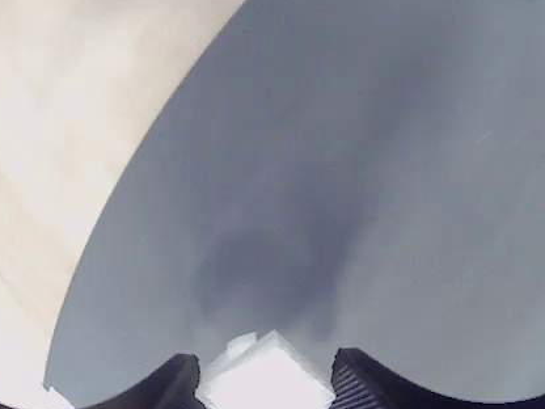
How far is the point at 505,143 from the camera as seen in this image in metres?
0.099

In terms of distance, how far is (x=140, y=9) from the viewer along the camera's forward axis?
9.2 cm

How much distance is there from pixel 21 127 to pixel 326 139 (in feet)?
0.332

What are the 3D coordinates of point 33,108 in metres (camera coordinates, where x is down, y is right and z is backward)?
(-0.029, -0.081, -0.092)

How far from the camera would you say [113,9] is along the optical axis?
9.1 cm

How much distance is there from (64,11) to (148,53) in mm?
46

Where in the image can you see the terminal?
(263, 389)

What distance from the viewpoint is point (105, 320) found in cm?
9.8

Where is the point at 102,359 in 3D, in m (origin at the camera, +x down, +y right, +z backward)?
(0.055, -0.058, -0.098)

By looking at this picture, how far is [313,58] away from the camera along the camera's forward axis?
0.312 ft

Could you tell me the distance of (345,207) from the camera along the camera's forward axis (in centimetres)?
9.8

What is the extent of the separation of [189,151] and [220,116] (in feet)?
0.041

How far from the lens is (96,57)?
0.303ft

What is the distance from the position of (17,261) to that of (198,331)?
0.237ft

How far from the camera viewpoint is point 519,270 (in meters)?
0.103
